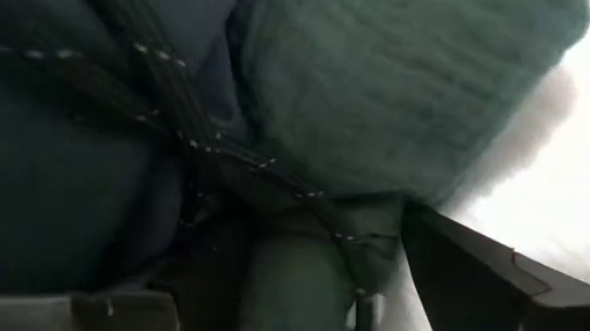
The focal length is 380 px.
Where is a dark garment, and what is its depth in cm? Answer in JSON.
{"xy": [46, 188], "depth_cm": 6.2}
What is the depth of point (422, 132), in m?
0.090
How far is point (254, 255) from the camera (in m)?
0.099
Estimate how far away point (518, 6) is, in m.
0.077
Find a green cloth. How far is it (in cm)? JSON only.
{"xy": [405, 37], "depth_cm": 8.1}
